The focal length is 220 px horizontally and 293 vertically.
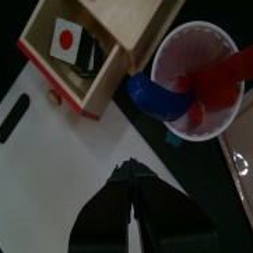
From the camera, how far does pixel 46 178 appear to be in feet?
1.180

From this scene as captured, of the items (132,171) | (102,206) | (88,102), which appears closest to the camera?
(102,206)

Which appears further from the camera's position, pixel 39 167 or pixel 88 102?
pixel 39 167

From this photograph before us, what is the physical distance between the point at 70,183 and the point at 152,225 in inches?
11.74

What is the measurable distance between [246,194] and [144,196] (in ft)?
0.972

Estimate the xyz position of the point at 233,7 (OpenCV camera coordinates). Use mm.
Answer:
(167, -138, 352)

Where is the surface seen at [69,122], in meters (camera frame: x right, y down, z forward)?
(-0.095, -0.005, 0.362)

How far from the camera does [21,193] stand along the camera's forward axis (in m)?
0.361

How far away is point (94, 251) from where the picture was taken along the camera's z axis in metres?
0.068

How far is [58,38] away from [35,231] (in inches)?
9.31

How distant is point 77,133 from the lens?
36.0 centimetres

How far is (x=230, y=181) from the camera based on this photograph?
0.336 meters

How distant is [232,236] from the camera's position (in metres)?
0.330

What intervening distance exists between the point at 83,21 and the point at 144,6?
0.137 m

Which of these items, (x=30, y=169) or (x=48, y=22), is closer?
(x=48, y=22)

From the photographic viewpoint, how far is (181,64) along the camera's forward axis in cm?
32.7

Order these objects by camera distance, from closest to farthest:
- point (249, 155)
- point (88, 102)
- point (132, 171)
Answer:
point (132, 171)
point (88, 102)
point (249, 155)

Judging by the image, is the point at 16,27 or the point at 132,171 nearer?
the point at 132,171

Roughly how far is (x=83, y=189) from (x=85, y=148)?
0.165 feet

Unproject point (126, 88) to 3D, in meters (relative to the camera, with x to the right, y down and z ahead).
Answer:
(0.000, -0.045, 0.357)

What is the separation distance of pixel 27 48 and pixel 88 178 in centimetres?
17.0

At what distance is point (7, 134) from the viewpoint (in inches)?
14.45

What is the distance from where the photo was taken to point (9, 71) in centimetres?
37.6
